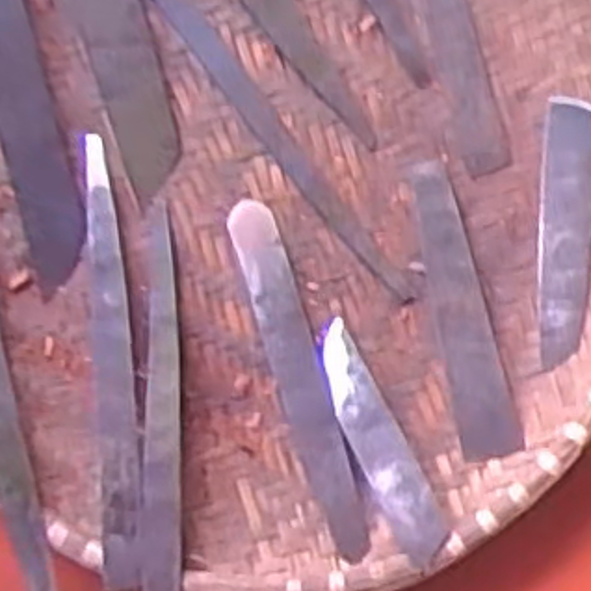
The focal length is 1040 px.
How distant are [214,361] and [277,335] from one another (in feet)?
0.100

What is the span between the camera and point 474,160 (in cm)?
44.7

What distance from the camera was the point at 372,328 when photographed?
0.453 metres

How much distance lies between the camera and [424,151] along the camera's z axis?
45.0 centimetres

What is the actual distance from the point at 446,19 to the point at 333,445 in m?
0.190

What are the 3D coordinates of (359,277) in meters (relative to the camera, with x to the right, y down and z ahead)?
(0.028, -0.008, 0.455)

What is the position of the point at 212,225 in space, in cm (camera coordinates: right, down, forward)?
(-3.6, -3.1, 46.2)

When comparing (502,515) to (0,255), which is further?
(0,255)

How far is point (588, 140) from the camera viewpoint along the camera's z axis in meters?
0.433

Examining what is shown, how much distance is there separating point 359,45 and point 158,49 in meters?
0.088

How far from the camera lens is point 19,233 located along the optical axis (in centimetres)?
47.3

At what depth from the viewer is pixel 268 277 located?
0.457 meters

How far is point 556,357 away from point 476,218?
69 mm

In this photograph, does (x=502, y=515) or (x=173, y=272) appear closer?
(x=502, y=515)

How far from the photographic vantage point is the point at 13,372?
0.465 metres

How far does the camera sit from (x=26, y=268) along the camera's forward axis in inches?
18.51

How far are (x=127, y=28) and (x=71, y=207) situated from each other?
8.1cm

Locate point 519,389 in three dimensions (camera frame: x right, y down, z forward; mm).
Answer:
(95, 40, 438)

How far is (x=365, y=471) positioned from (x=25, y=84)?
0.725ft

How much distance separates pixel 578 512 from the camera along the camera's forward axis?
0.448 meters
